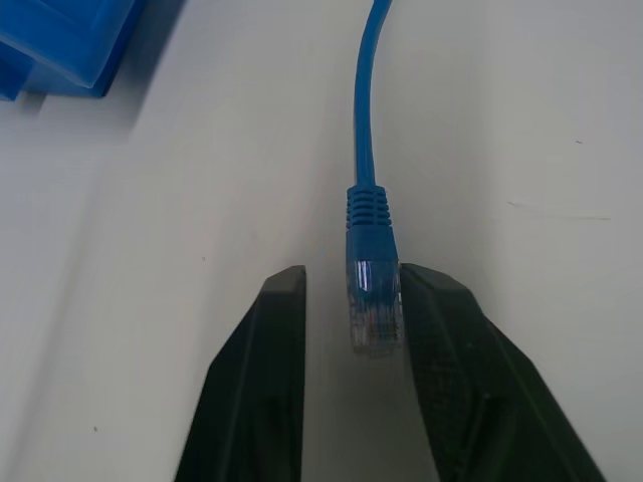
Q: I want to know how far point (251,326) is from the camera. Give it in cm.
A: The depth is 7.2 cm.
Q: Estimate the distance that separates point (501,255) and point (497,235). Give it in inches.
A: I get 0.2 in.
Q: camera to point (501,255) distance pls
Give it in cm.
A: Somewhere near 10.1 cm.
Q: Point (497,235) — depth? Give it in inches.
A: Estimated at 4.0 in.
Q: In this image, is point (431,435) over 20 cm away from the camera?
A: no
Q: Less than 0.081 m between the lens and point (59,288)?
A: no
